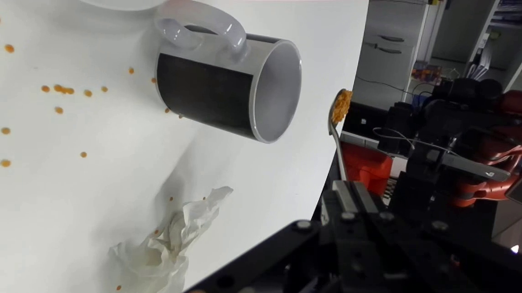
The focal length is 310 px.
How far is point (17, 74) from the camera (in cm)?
17.9
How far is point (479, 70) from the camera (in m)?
2.46
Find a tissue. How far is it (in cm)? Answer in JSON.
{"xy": [151, 262], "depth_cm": 30.6}
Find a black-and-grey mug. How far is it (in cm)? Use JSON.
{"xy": [230, 71], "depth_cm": 23.3}
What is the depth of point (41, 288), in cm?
23.0
